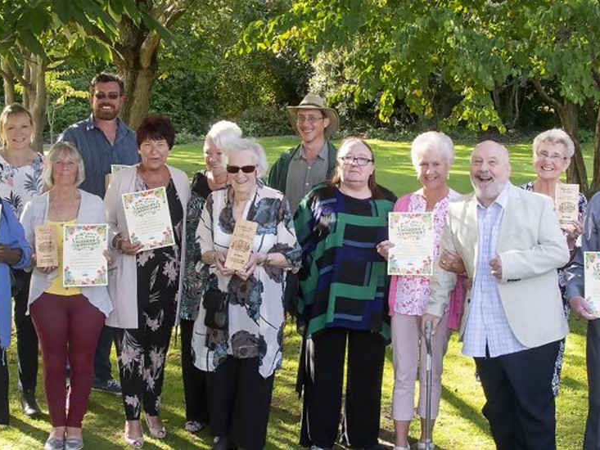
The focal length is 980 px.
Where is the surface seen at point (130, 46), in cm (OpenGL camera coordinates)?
(-190, 200, -1083)

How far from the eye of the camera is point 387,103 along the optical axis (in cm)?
1070

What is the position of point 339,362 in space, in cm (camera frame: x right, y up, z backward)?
(23, -83, -590)

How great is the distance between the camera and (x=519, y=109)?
1619 inches

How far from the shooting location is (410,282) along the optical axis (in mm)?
5752

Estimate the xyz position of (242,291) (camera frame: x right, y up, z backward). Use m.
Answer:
(-0.33, -0.39, -5.62)

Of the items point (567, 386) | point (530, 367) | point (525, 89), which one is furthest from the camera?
point (525, 89)

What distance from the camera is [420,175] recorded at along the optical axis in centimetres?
576

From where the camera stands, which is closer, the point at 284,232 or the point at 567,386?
the point at 284,232

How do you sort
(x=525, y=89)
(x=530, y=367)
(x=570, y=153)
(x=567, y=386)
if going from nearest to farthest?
(x=530, y=367) < (x=570, y=153) < (x=567, y=386) < (x=525, y=89)

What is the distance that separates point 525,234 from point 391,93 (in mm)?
5105

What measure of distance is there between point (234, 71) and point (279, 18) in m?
31.9

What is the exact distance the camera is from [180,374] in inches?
319

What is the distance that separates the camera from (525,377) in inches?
205

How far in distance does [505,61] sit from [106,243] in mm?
3974

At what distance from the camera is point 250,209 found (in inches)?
222

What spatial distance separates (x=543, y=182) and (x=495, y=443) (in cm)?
166

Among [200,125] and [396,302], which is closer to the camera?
[396,302]

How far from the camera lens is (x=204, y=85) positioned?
138 ft

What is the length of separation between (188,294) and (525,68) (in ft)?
14.2

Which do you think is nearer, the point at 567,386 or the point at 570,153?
the point at 570,153

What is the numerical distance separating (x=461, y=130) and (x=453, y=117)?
31.2m

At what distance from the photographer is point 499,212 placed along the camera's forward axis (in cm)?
525
